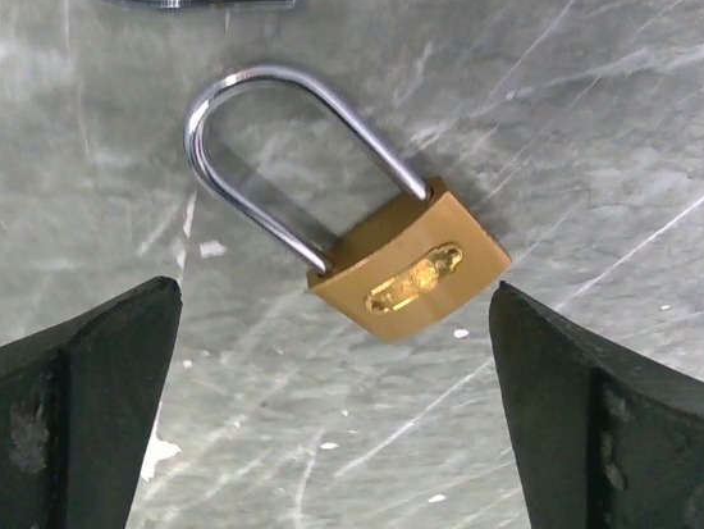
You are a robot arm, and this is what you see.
If a spotlight sweeping sideways lit the steel shackle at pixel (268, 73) first and then the brass padlock, which way was it moving, left or right?
Right.
Is the list [the steel shackle, the brass padlock] already sorted by image x from smallest to largest, with x growing rightward?
Yes.
If the image is covered over from the bottom upward, is the brass padlock hidden before the steel shackle?
Yes.
